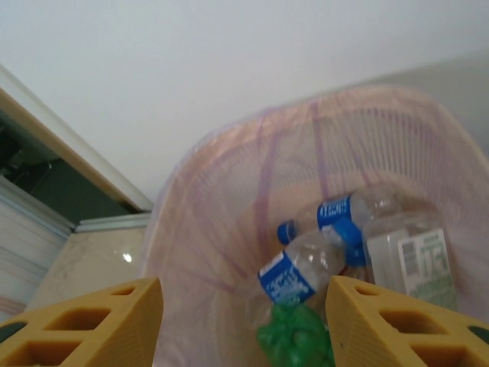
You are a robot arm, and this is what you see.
Query: Looking through the wrist camera, on which side of the gripper would you find the bottle at <370, 202>: right or left?
Result: Right.
Query: Suppose the gripper grabbed at its current spot and missed the bottle at <370, 202>; from the camera's view, was the bottle at <370, 202> to the left or right of the miss?
Result: Right.
